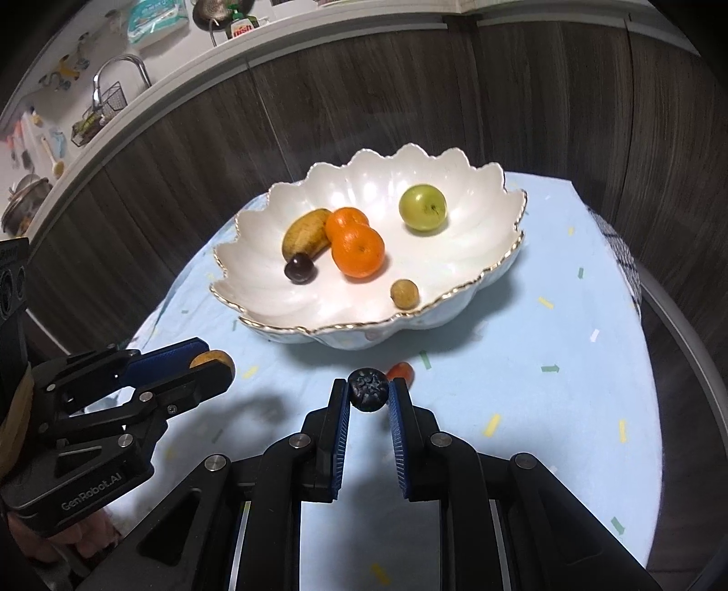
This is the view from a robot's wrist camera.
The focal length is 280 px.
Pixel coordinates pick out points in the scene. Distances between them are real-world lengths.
Query: Say how far point 489,445 is from point 476,399.
Result: approximately 3.2 cm
Query: Estimate the camera's range to point 386,303.
Result: approximately 22.9 cm
Query: From the camera's viewpoint, is point 476,399 closer in than point 482,239? Yes or no?
Result: yes
Query: Range to point 166,242?
Result: approximately 54.1 cm
Query: Camera-wise, point 265,466 or point 390,456, which is closer?
Result: point 265,466
